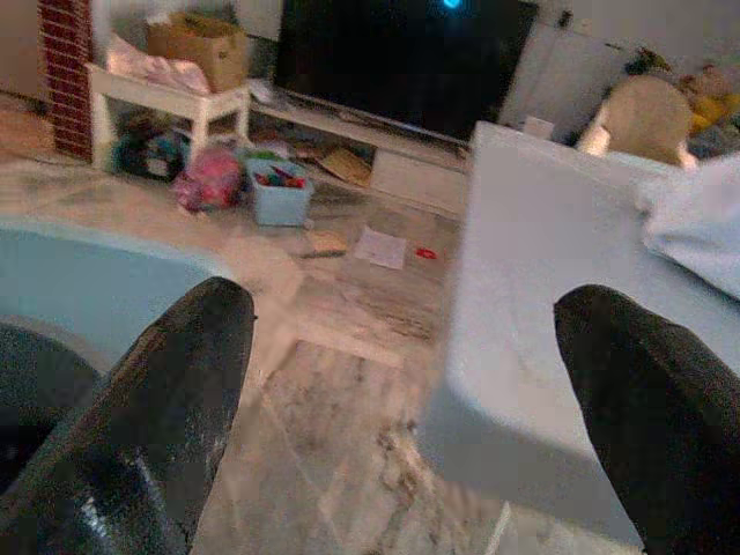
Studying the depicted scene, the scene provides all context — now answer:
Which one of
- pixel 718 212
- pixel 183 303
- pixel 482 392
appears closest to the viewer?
pixel 183 303

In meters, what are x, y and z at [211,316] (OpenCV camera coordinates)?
(-0.027, 0.008, 0.081)

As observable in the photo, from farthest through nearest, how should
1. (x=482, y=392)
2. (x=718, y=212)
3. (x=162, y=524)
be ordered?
1. (x=718, y=212)
2. (x=482, y=392)
3. (x=162, y=524)

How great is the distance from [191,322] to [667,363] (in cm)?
7.4

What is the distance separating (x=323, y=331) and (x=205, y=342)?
4.238 feet

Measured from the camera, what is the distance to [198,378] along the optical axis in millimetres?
72

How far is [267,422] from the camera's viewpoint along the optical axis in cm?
103.6

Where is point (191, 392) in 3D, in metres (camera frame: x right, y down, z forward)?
(-0.026, 0.018, 0.070)

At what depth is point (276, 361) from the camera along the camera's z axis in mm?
1206

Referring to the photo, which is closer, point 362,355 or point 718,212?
point 718,212

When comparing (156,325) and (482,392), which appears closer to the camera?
(156,325)

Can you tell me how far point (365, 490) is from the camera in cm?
95.7

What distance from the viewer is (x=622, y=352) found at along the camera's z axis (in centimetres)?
7.8

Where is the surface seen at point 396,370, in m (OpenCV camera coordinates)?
(0.073, 0.271, 1.286)

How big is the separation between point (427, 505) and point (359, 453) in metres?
0.18

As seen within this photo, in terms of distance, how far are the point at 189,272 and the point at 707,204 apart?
40.9cm

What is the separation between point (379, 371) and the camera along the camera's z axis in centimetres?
126.6

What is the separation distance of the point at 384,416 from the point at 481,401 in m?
1.00

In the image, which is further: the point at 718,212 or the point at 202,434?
the point at 718,212

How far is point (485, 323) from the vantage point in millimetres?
221

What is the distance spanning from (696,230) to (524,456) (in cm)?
27.4

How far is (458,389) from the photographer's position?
175 mm

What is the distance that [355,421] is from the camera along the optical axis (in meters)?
1.10
